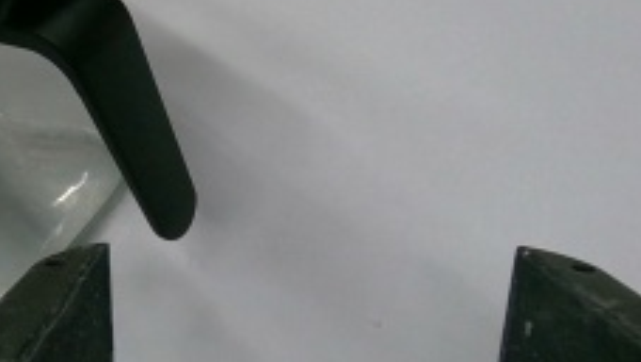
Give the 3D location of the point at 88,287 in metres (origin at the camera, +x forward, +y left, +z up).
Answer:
(0.082, 0.032, -0.015)

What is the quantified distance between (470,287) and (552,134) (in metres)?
0.064

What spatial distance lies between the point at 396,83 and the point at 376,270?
0.079m

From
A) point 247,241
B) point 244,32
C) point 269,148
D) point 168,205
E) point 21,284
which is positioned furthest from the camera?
point 244,32

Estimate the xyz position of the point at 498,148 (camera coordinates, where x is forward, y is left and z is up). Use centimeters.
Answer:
(18.9, -5.1, 0.9)

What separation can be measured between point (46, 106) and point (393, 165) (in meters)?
0.121

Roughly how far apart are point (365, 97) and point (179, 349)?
0.106 meters

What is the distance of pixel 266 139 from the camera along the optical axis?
194 mm

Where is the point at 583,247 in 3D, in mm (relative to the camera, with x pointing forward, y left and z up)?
(162, -65, -17)

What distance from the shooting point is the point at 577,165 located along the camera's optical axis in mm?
183

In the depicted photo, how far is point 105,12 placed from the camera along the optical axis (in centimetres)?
10.9

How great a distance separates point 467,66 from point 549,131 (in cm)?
3.9

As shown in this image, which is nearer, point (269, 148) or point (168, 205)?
point (168, 205)

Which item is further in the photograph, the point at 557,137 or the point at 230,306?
the point at 557,137

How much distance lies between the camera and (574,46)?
224mm

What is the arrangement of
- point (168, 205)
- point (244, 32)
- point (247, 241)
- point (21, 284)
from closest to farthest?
point (21, 284) < point (168, 205) < point (247, 241) < point (244, 32)

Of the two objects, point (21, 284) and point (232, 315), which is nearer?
point (21, 284)

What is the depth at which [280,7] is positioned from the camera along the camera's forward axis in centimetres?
25.2

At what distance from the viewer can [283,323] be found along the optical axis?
145 mm

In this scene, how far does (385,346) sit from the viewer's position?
0.462ft

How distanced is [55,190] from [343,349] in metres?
0.100

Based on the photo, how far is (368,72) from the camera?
0.714 feet

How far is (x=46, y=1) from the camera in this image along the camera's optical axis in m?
0.105
